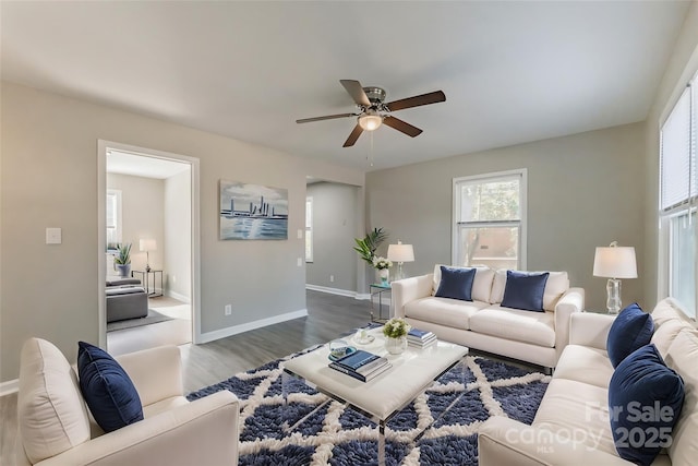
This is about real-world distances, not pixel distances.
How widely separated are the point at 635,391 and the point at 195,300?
12.4 feet

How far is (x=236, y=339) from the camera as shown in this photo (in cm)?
369

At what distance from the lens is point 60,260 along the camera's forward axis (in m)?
2.69

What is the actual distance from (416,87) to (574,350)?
2.34 meters

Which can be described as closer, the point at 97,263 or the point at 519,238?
the point at 97,263

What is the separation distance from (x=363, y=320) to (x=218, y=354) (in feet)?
6.90

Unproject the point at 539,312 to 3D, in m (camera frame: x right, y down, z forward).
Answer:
(1.96, 0.82, 3.12)

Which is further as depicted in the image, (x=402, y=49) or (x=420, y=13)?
(x=402, y=49)

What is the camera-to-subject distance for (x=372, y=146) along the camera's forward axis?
428 cm

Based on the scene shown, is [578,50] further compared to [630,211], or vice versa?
[630,211]

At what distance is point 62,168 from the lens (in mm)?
2693

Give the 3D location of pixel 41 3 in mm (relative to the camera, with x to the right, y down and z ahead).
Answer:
(-1644, -1227, 1626)

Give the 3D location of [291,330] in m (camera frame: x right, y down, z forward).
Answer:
(-0.77, 1.30, 4.06)

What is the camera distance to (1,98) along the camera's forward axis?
2410 millimetres

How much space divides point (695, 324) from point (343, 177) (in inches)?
183

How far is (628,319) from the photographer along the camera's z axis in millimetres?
1839

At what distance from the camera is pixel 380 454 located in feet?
4.80

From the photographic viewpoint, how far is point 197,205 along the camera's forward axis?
361 cm

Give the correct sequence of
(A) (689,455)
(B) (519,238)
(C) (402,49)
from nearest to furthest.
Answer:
(A) (689,455)
(C) (402,49)
(B) (519,238)

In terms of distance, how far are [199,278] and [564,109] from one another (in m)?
4.36

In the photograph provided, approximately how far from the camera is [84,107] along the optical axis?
9.18 feet

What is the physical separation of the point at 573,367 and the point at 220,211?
3731 mm

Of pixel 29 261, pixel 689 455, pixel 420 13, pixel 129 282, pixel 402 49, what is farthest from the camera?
pixel 129 282
